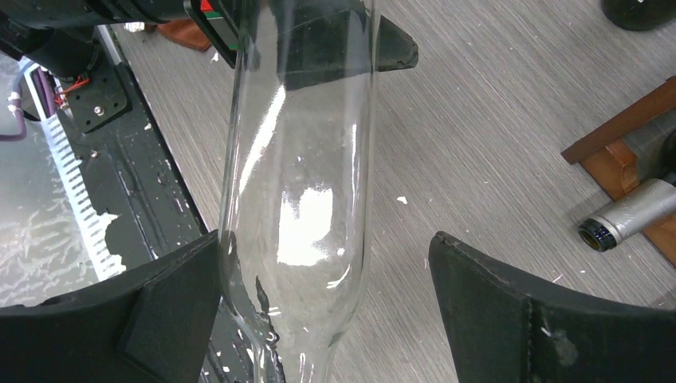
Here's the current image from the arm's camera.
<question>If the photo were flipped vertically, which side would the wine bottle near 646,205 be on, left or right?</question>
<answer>right</answer>
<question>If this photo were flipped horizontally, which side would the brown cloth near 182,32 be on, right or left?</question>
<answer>right</answer>
